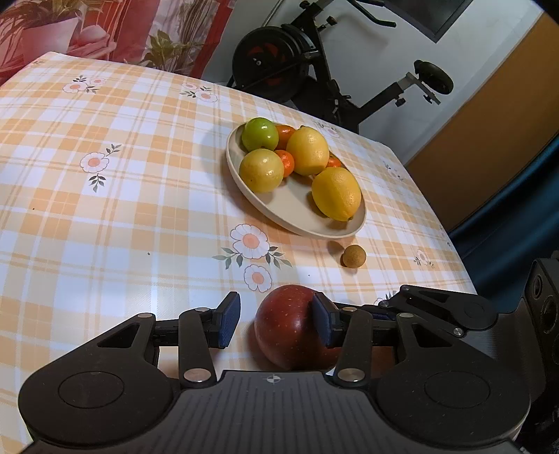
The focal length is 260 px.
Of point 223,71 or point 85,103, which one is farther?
point 223,71

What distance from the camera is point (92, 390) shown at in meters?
0.045

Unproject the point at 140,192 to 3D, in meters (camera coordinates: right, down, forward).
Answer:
(-0.121, -0.040, 0.214)

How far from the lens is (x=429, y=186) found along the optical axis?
0.829 meters

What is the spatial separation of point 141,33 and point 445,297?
83.5 centimetres

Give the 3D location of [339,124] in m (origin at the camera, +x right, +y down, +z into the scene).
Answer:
(0.325, -0.557, 1.182)

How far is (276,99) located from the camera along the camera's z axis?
126.6 centimetres

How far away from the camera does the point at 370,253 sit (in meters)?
0.323

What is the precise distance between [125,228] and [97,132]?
0.442 ft

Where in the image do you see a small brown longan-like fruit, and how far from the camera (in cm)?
(354,256), 27.3 cm

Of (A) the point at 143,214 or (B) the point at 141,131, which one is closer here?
(A) the point at 143,214

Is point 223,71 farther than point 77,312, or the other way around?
point 223,71

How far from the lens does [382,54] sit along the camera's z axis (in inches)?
42.46

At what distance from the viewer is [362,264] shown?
0.302 m

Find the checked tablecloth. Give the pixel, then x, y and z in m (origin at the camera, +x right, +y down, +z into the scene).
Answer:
(104,209), at (-0.142, -0.023, 0.187)

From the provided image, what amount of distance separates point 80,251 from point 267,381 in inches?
6.98

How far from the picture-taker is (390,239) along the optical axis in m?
0.366

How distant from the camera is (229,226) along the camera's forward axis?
0.792 feet

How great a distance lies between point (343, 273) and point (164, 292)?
187mm
